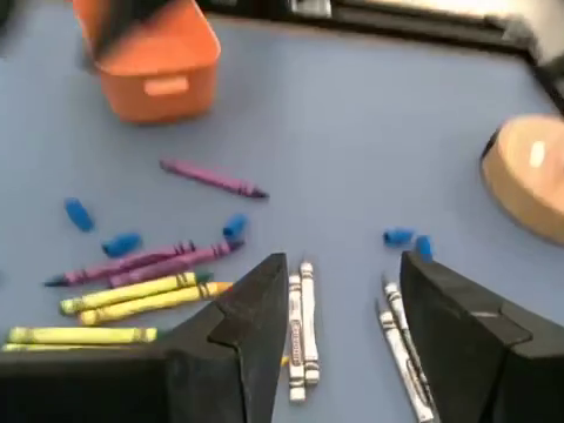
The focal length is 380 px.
If you slide a sheet of paper down over the printed photo from its top edge, which of the purple-pink crayon at [183, 169] or the yellow crayon at [115, 311] gets hidden first?
the purple-pink crayon
After mirroring the image left-to-right, on which side of the gripper, left or right, would the purple-pink crayon at [183, 169] sit?
right
If the image were displayed upside down on a monitor, which of the yellow crayon at [115, 311] or the purple-pink crayon at [183, 169] would a viewer see further up the screen?
the yellow crayon
If the robot grabbed at the view's centre and missed the purple-pink crayon at [183, 169], on which side of the purple-pink crayon at [183, 169] did that attempt land, right or left?
right
